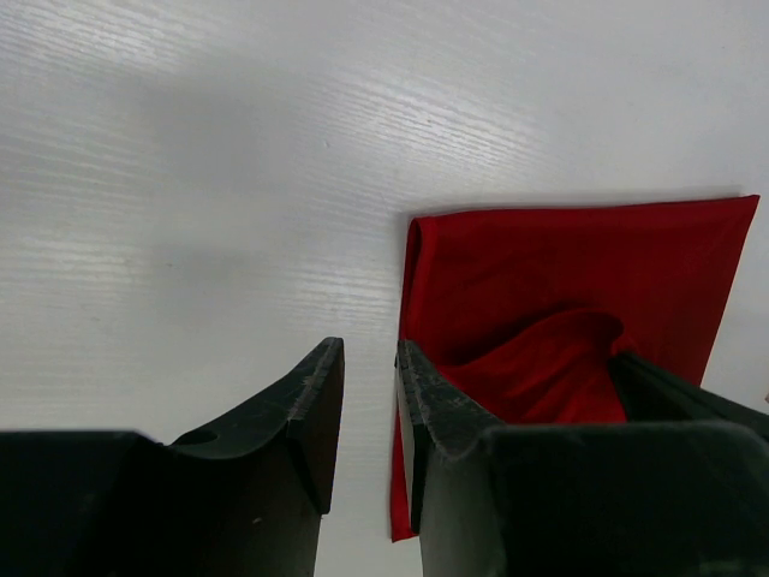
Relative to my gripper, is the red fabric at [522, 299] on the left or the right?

Looks like right.

